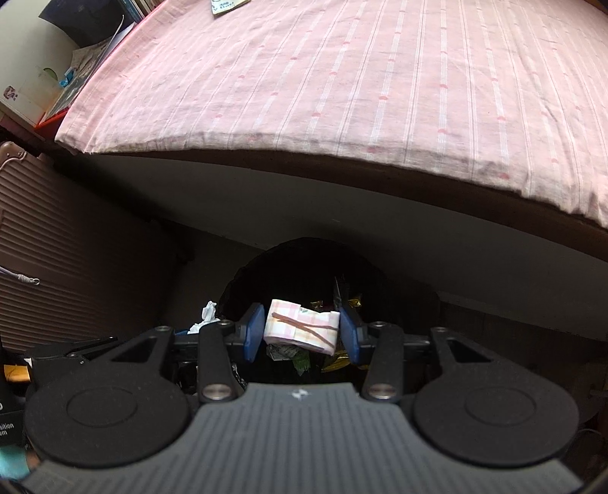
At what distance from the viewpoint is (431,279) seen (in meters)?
0.530

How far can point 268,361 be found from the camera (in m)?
0.510

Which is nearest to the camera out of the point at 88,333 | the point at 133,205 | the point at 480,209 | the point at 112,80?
the point at 480,209

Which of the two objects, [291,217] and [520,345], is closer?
[291,217]

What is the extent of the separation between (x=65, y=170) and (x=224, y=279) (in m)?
0.614

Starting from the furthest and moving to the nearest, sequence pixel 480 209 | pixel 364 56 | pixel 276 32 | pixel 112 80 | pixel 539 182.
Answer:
1. pixel 112 80
2. pixel 276 32
3. pixel 364 56
4. pixel 480 209
5. pixel 539 182

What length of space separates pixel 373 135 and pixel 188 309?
3.058ft

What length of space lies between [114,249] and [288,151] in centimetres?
72.3

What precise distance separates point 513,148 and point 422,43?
130 mm

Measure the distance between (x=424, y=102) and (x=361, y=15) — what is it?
0.152 metres

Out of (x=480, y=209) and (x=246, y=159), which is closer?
(x=480, y=209)

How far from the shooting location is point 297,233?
0.557 m

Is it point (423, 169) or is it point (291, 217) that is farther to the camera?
point (291, 217)

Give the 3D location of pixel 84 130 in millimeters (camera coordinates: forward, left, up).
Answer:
(296, 310, 161)

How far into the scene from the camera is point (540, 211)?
13.6cm

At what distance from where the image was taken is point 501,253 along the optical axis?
0.299m

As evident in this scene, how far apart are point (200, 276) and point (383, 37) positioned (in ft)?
3.018

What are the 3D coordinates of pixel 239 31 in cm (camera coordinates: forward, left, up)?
(27.2, 7.5, 25.9)

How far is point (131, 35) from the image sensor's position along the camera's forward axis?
1.039 ft

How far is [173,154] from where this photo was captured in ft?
0.824

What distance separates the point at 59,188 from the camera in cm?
48.7

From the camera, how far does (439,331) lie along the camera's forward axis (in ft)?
0.280

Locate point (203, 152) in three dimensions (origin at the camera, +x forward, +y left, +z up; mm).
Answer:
(235, 86, 80)
